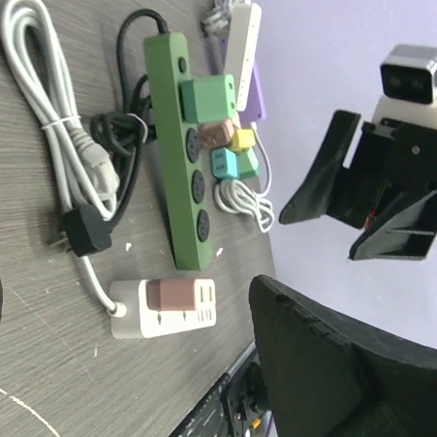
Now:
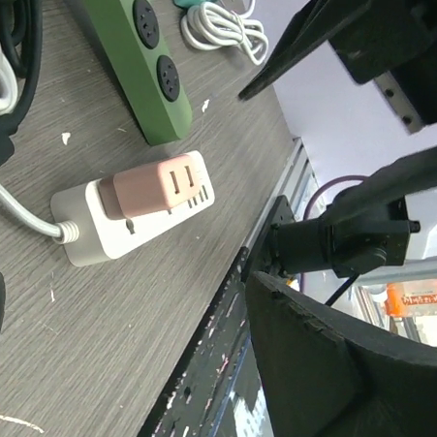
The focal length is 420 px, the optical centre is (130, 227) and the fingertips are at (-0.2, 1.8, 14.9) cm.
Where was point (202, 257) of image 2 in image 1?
[195, 367]
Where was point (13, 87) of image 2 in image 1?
[114, 206]
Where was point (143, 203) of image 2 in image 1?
[177, 303]
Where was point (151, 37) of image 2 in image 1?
[199, 196]
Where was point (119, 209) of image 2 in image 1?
[159, 302]
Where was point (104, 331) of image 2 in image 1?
[119, 393]
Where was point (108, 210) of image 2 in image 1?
[149, 302]
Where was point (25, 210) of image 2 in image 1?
[98, 284]
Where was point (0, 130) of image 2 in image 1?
[106, 230]
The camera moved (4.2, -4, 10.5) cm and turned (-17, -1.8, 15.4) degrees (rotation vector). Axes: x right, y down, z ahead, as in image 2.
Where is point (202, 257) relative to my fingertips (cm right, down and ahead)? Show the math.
Match in image 1: (195, 367)
Lens distortion: small
Corrected for the turn = (195, 367) rotated by (17, 1.8, -15.4) degrees = (223, 217)
Disparity in y = 217 − 257 = -40 px
Pixels from centre = 217 − 227 = -10 px
Depth = (focal length × move down − pixels from centre × move ahead) ÷ disparity = (420 × (-4) − (-10) × 10.5) ÷ (-40) = (-1680 − (-105)) ÷ (-40) = -1575 ÷ (-40) = 39.4 cm
Right of the camera = (x − centre x) × depth ÷ focal length = (202 − 130) × 39.4 ÷ 420 = 6.8 cm
Down from the camera = (y − centre y) × depth ÷ focal length = (257 − 227) × 39.4 ÷ 420 = 2.8 cm
From the fingertips = (right, down, depth) − fingertips = (6.8, 2.8, 39.4) − (-0.2, 1.8, 14.9) = (7.0, 1.0, 24.5) cm
Between the fingers? no
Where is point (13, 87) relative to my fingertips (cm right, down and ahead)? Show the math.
Match in image 1: (114, 206)
Lens distortion: small
Corrected for the turn = (114, 206) rotated by (17, 1.8, -15.4) degrees = (104, 81)
Disparity in x = 104 − 13 = 91 px
Pixels from centre = 104 − 130 = -26 px
Depth = (focal length × move right − pixels from centre × move ahead) ÷ disparity = (420 × 4.2 − (-26) × 10.5) ÷ 91 = (1764 − (-273)) ÷ 91 = 2037 ÷ 91 = 22.4 cm
Right of the camera = (x − centre x) × depth ÷ focal length = (13 − 130) × 22.4 ÷ 420 = -6.2 cm
Down from the camera = (y − centre y) × depth ÷ focal length = (87 − 227) × 22.4 ÷ 420 = -7.5 cm
From the fingertips = (right, down, depth) − fingertips = (-6.2, -7.5, 22.4) − (-0.2, 1.8, 14.9) = (-6.0, -9.3, 7.5) cm
Between the fingers? no
